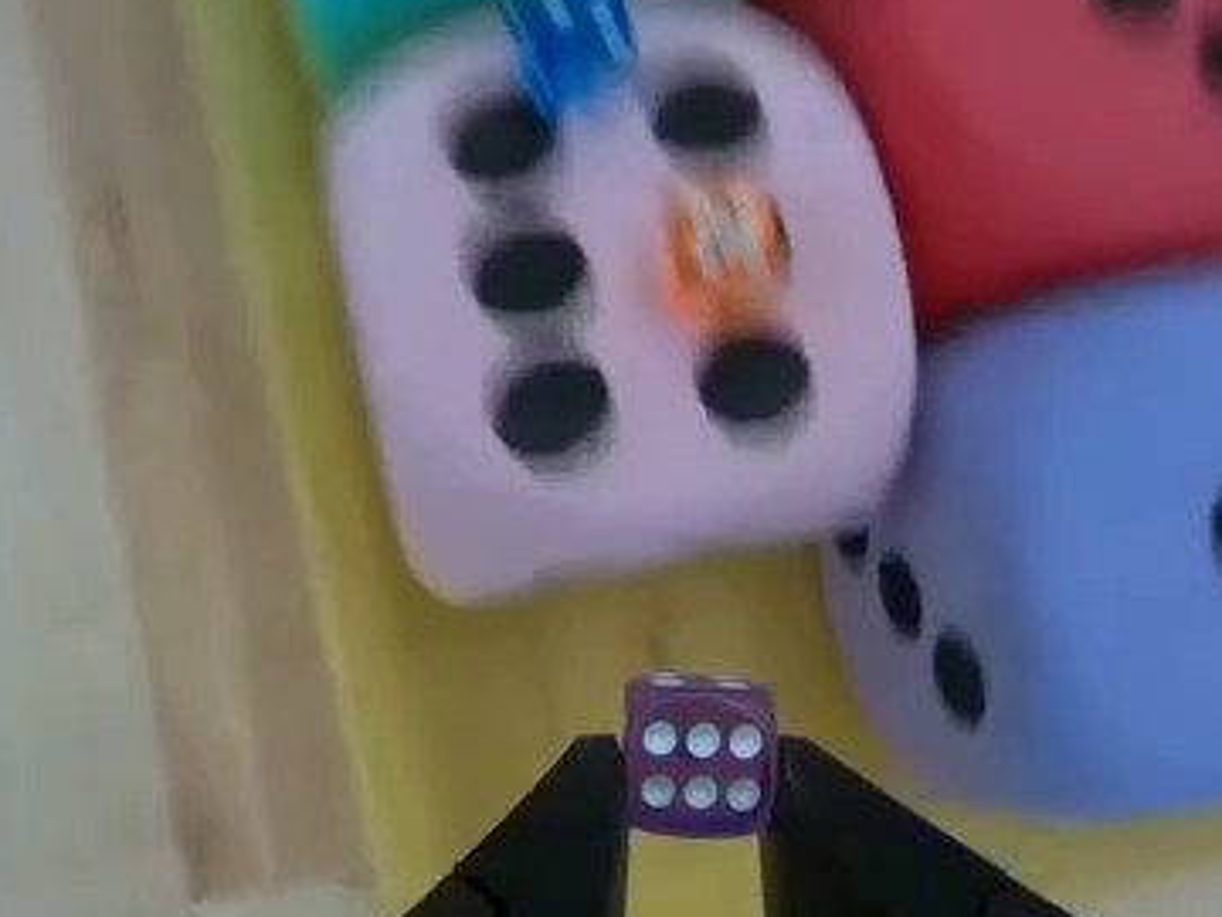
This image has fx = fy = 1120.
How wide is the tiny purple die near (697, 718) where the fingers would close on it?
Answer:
Width-wise, the tiny purple die near (697, 718) comes in at 13 millimeters.
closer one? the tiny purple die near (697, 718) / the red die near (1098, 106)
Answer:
Comparing the tiny purple die near (697, 718) with the red die near (1098, 106), the nearer to the camera is the tiny purple die.
